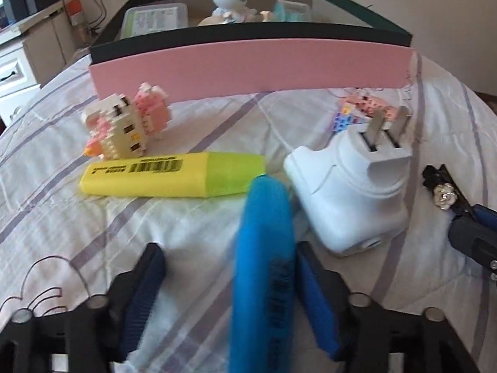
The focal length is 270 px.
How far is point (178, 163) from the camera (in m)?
0.138
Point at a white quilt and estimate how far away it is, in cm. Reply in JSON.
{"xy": [46, 223], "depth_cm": 12.8}
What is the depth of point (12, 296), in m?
0.097
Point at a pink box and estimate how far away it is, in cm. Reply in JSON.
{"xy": [249, 71], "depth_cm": 19.4}
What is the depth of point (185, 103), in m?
0.201
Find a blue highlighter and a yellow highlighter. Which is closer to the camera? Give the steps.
Blue highlighter: pixel (265, 298), depth ~ 8.4 cm
Yellow highlighter: pixel (172, 175), depth ~ 13.3 cm
Compare the depths: 8.4 < 13.3
Closer: blue highlighter
